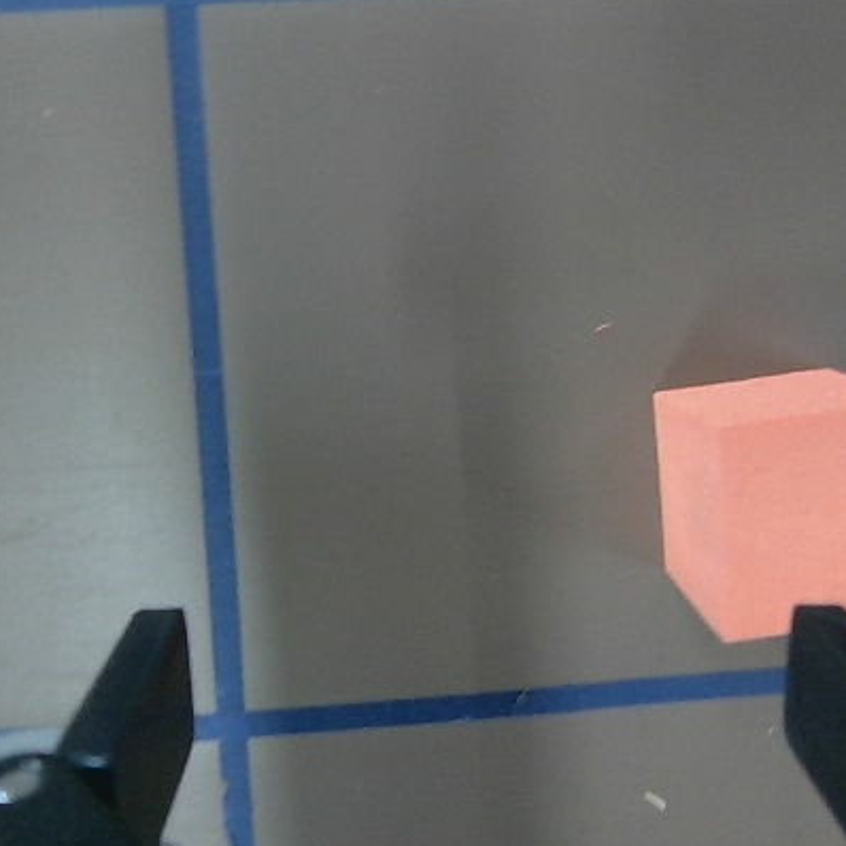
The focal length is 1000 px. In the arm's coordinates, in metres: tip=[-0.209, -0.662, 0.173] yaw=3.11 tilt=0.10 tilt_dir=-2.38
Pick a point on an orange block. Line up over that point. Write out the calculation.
Orange block: at (787, 470)
Where the gripper would land: (425, 438)
Gap right in the image: about 0.098 m
Gap up in the image: about 0.000 m
Image right, in the arm's axes = (cos(yaw), sin(yaw)) = (cos(3.11), sin(3.11)) = (-1.000, 0.032)
Image up, in the arm's axes = (-sin(yaw), cos(yaw)) = (-0.032, -1.000)
Move = gap right * image right + gap up * image up = 0.098 * (-1.000, 0.032) + 0.000 * (-0.032, -1.000) = (-0.098, 0.003) m
New position = tip + move = (-0.209, -0.662) + (-0.098, 0.003) = (-0.307, -0.659) m
Length of the move = sqrt((-0.098)^2 + 0.003^2) = 0.098 m
Lined up before moving (within 0.02 m)? 0.098 >= 0.02, so no
